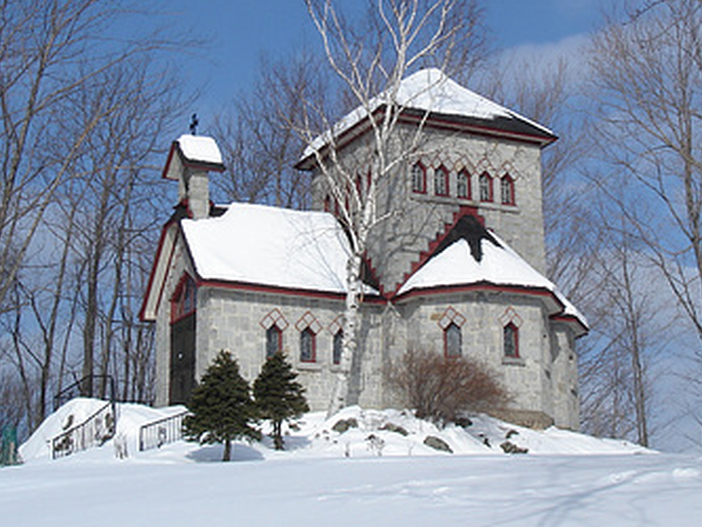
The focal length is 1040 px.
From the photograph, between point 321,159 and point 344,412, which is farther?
point 321,159

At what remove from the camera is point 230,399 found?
61.0 feet

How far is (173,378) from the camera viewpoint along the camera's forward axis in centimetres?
2686

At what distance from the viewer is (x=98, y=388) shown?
38329mm

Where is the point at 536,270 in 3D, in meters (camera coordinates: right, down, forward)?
(4.97, 0.20, 27.83)

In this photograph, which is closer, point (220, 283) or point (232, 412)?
point (232, 412)

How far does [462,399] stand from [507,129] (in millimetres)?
8994

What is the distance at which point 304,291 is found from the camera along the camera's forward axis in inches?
1009

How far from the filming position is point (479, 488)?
10.3 meters

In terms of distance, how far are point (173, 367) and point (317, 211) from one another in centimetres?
644

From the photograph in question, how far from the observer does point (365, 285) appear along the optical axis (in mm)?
26760

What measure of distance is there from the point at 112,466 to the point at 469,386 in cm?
856

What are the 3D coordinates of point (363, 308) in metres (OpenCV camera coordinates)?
(0.33, 1.14, 26.37)

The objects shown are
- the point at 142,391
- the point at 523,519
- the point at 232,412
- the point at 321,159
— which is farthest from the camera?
the point at 142,391

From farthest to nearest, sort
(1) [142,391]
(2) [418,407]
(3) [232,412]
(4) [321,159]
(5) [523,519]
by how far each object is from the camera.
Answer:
(1) [142,391], (4) [321,159], (2) [418,407], (3) [232,412], (5) [523,519]

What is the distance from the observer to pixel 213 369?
1919 cm

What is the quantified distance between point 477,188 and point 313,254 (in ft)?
16.2

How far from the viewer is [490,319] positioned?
24991mm

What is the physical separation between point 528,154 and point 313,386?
9.10 metres

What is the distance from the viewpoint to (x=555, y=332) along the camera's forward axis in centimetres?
2731

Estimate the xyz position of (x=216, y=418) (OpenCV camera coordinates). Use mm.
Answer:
(-2351, 2700, 18485)

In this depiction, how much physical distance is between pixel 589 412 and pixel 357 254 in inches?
705

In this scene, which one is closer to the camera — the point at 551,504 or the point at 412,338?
the point at 551,504
